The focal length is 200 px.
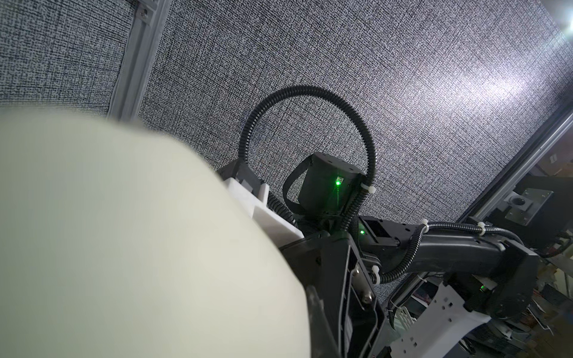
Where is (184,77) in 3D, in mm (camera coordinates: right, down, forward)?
(-260, -233, 467)

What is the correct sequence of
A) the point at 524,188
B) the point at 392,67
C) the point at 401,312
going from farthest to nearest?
the point at 401,312 → the point at 524,188 → the point at 392,67

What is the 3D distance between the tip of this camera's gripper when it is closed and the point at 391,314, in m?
0.882

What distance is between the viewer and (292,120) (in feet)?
1.693

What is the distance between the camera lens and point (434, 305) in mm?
377

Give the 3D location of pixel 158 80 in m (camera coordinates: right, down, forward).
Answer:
(-0.320, -0.224, 0.466)

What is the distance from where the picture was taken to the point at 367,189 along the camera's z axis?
0.202m

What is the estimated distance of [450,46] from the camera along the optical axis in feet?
1.611

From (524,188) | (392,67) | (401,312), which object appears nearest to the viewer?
(392,67)

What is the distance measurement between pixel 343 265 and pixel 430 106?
1.900 feet

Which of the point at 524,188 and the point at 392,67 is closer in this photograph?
the point at 392,67

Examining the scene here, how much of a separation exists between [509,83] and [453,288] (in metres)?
0.555

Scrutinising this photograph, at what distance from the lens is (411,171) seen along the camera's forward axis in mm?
602

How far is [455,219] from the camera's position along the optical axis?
0.680 m

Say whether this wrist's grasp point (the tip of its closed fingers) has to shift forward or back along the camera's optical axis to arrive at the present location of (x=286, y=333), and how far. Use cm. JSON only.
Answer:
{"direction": "back", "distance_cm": 3.3}

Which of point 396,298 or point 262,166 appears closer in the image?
point 262,166

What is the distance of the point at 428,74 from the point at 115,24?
27.16 inches

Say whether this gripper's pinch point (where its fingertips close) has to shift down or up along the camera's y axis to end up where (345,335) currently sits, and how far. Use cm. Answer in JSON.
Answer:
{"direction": "down", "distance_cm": 2.7}

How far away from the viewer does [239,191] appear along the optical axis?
139mm

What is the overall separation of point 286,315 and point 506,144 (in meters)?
0.846

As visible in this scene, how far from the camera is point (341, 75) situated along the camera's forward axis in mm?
491

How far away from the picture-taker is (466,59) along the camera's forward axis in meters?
0.505

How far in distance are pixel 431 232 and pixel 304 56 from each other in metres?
0.428

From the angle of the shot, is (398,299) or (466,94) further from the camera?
(398,299)

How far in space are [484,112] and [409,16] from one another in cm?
33.3

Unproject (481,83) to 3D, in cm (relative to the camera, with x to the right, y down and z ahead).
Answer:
(49.4, -25.0, 52.8)

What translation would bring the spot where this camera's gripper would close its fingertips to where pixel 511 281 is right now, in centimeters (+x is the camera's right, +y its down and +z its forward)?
(30.9, 8.0, 18.8)
